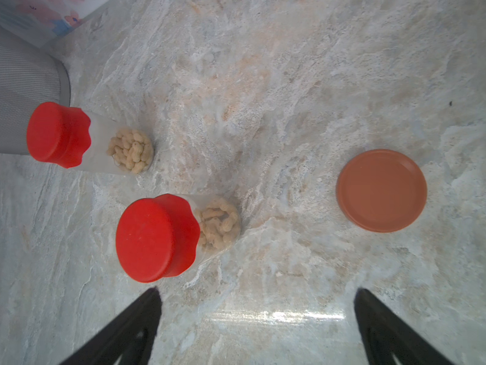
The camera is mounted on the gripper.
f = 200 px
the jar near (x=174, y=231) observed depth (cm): 16
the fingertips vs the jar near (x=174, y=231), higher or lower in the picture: lower
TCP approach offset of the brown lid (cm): 13
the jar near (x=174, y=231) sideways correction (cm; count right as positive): -7
